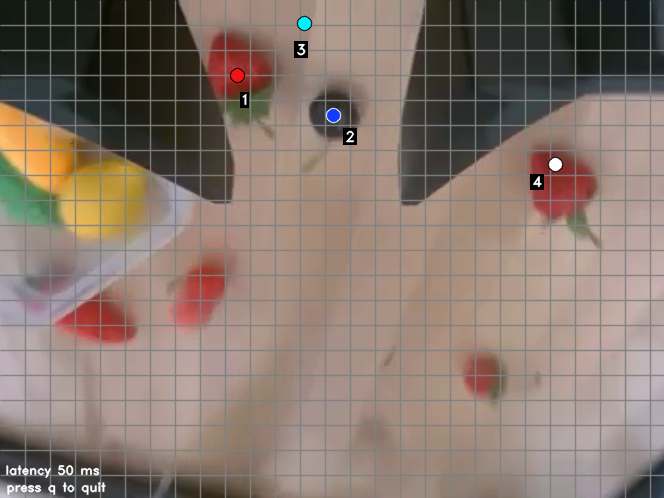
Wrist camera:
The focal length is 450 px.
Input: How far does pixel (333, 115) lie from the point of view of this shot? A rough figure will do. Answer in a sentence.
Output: The camera is 22 centimeters from pixel (333, 115).
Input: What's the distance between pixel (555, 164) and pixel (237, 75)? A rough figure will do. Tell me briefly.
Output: About 16 centimeters, straight-line.
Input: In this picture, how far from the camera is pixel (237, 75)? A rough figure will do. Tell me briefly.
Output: Looks like 22 centimeters.
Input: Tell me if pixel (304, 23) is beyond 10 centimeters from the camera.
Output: yes
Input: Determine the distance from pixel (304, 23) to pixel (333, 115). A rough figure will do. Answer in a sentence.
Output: They're about 5 centimeters apart.
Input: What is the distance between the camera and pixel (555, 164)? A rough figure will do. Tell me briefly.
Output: Looks like 22 centimeters.
